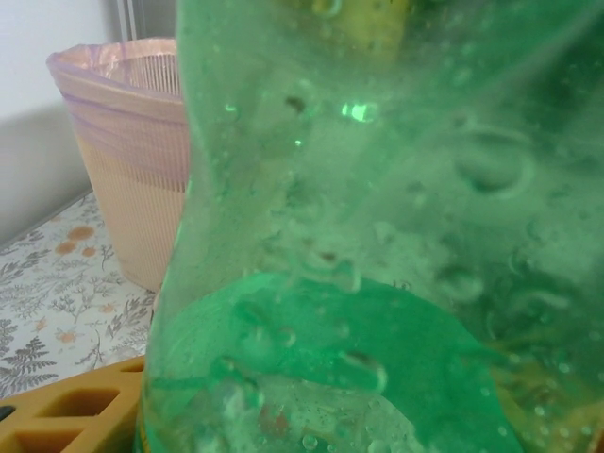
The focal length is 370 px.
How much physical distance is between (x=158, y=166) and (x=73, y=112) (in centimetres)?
10.7

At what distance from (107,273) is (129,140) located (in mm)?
268

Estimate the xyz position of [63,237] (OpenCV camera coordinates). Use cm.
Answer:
(-39.0, 1.8, 61.4)

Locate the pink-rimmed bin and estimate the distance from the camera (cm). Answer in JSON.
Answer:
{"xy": [123, 189], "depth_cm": 42.9}

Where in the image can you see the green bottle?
(377, 236)

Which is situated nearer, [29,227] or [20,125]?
[20,125]

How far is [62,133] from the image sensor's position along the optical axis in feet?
2.27

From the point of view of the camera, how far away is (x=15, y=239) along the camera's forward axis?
602mm

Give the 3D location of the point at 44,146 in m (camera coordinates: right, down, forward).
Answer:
(-0.456, -0.144, 0.662)

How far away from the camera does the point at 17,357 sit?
43.7 cm

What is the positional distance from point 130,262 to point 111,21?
0.54 meters

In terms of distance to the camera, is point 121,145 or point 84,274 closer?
point 121,145

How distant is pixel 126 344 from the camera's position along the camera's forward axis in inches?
18.42

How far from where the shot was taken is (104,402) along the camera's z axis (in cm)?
6.7

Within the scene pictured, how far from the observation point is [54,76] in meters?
0.37

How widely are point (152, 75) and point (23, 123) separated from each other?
0.828 feet

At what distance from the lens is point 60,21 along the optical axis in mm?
633

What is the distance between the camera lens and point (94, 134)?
1.294ft

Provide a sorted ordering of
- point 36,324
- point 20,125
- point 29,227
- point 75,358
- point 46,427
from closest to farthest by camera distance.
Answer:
point 46,427
point 75,358
point 36,324
point 20,125
point 29,227
